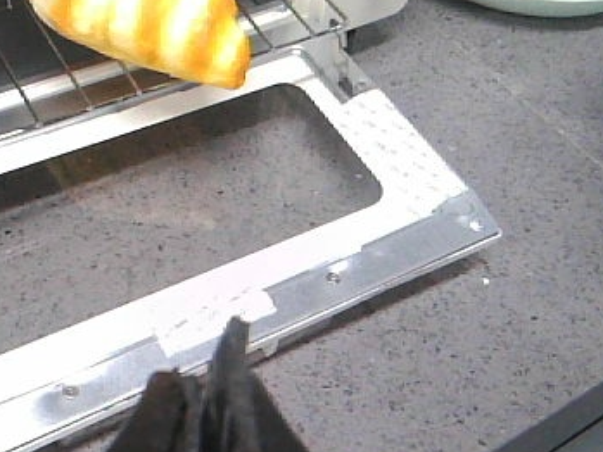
Quick check: how far is pixel <503, 95> from pixel <199, 52>? [centimetres]
21.6 cm
Quick check: how far is pixel <111, 188> from pixel <500, 423>? [centimetres]
21.3 cm
Quick check: how far is pixel <88, 66> from pixel <71, 420>? [centimetres]
18.9 cm
Give me the range from the camera to pixel <145, 171>. [centimetres]
43.1 cm
How far off is pixel <88, 66> from whoever took this picture? [centimetres]
41.6 cm
